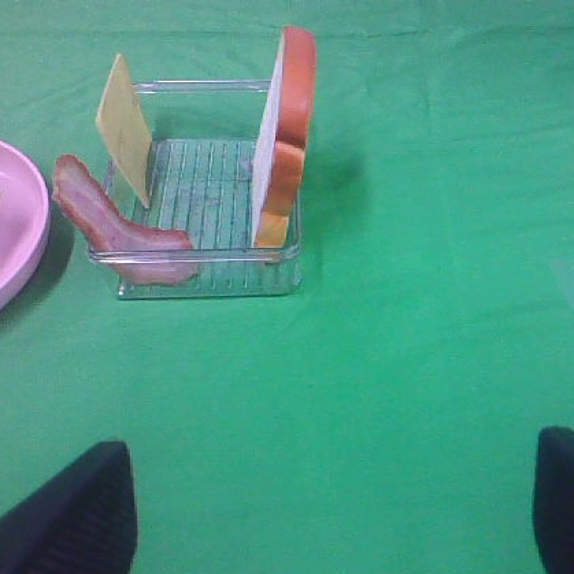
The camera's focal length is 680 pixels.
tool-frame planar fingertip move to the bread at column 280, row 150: left 0.9 in; up 0.5 in
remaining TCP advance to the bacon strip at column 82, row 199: 12.5 in
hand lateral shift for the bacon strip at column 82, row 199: left 5.6 in
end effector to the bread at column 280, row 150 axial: 12.5 in
